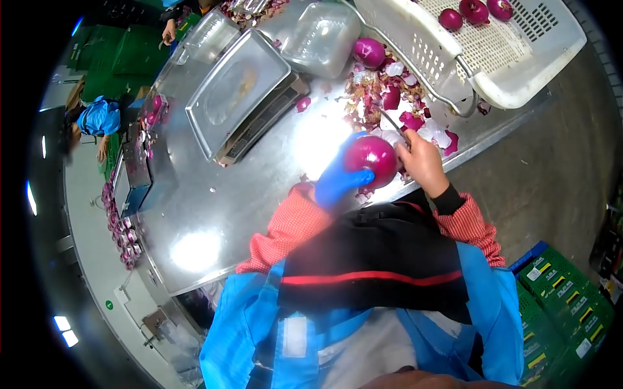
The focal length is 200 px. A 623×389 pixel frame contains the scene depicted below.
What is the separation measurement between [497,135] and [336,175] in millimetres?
423

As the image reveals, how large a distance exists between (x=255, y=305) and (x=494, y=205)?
1.458 metres

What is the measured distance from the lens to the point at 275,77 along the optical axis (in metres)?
0.392

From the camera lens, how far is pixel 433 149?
0.326 m

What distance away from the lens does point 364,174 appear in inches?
11.41

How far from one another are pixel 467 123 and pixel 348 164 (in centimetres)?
36.2

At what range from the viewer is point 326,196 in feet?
1.027

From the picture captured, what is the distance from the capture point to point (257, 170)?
0.567 m

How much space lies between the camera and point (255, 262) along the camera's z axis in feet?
1.055

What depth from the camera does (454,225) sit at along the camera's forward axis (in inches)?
11.48

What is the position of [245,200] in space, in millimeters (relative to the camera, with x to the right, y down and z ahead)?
(-284, 24, 601)

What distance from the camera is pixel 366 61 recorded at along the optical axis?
15.18 inches

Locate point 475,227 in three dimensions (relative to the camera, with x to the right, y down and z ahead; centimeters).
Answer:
(23.5, 5.7, 26.6)

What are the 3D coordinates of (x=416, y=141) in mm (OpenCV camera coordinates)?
(150, -94, 329)

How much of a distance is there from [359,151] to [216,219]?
623 mm

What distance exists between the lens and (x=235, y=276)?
266 mm

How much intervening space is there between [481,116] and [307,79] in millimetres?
478
